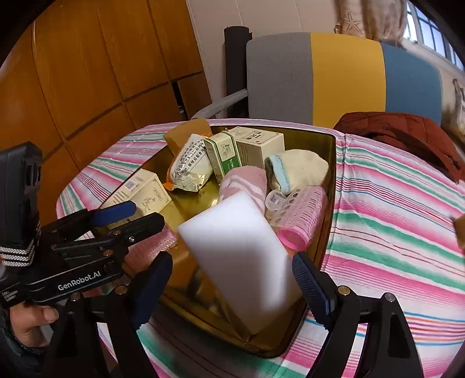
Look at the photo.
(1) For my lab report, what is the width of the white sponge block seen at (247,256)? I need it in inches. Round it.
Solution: 2
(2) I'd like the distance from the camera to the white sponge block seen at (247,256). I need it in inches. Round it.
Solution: 5
